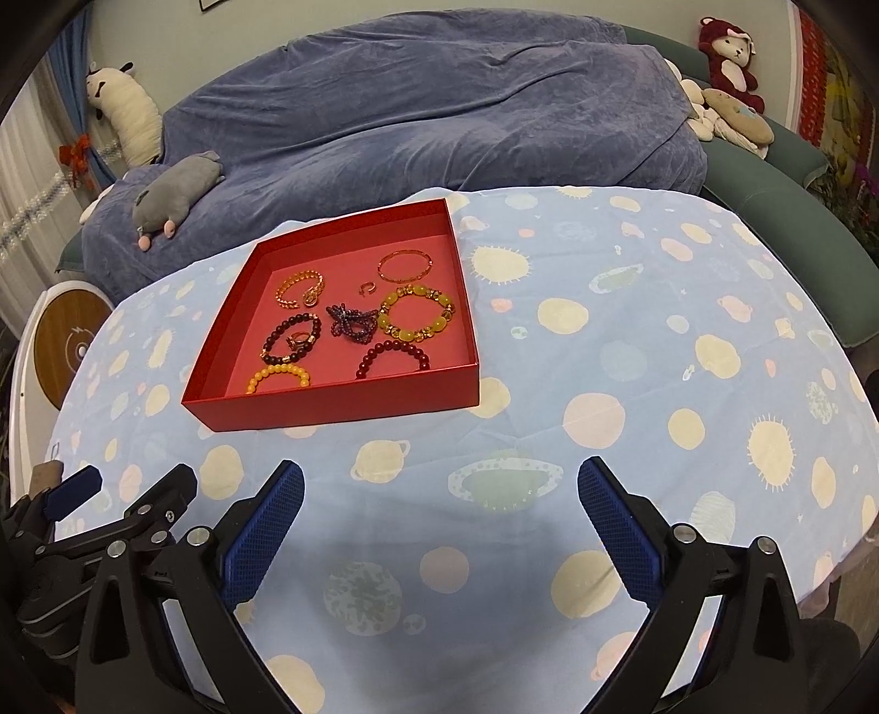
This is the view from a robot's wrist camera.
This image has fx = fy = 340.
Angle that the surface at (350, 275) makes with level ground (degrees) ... 1°
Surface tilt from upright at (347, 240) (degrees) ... 5°
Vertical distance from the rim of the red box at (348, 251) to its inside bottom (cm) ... 5cm
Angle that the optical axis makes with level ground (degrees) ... 51°
